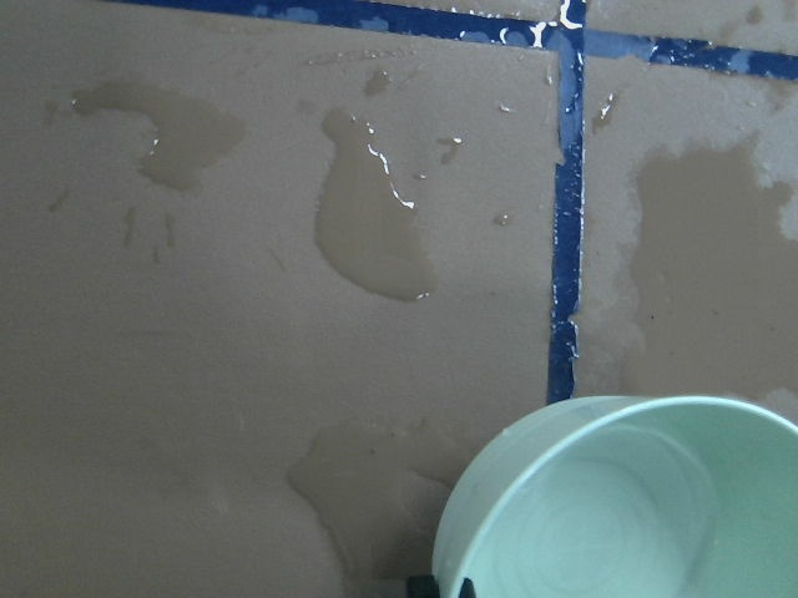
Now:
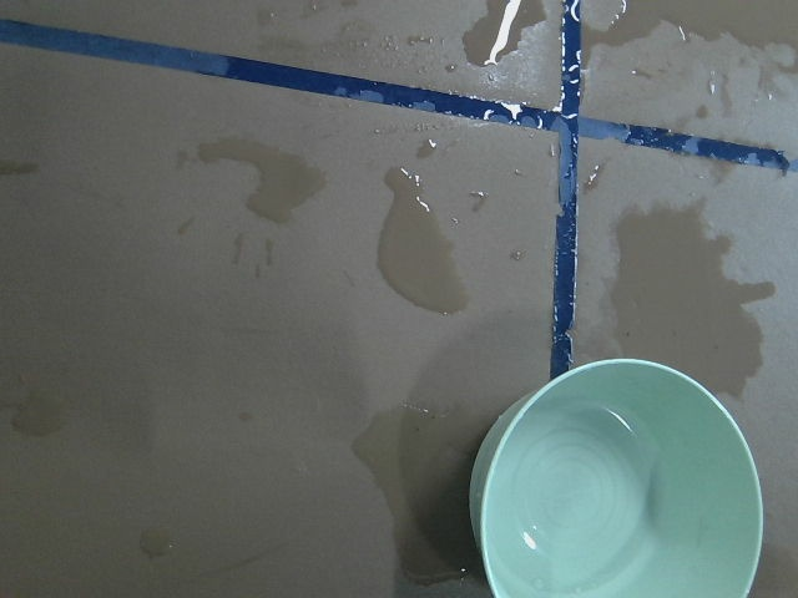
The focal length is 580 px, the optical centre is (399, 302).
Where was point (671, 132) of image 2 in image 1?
[712, 45]
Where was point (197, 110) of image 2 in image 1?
[68, 46]
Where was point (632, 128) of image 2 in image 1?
[659, 42]
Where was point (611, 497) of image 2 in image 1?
[630, 530]
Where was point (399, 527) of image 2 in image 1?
[352, 574]
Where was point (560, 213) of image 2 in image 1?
[560, 161]
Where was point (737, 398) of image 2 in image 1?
[796, 394]
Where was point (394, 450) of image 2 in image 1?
[343, 478]
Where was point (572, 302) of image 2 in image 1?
[578, 278]
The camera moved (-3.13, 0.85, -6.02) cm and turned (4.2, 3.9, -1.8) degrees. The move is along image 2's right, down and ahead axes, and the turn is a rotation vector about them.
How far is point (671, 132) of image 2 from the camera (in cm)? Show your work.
Same point in image 1: (712, 45)
Lens distortion: small
Without the rotation = (712, 45) rotated by (-4.2, -3.9, 1.8) degrees = (662, 110)
Shift in y = 110 - 132 = -22 px
Pixels from centre = 110 - 302 = -192 px
Depth = (focal length × move down - pixels from centre × move ahead) / shift = (580 × 0.85 - (-192) × (-6.02)) / (-22) = (493 - 1155.84) / (-22) = -662.84 / (-22) = 30.1 cm
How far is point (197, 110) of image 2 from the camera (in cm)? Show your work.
Same point in image 1: (68, 46)
Lens distortion: small
Without the rotation = (68, 46) rotated by (-4.2, -3.9, 1.8) degrees = (32, 75)
Shift in x = 32 - 197 = -165 px
Pixels from centre = 32 - 399 = -367 px
Depth = (focal length × move right - pixels from centre × move ahead) / shift = (580 × (-3.13) - (-367) × (-6.02)) / (-165) = (-1815.4 - 2209.34) / (-165) = -4024.74 / (-165) = 24.4 cm
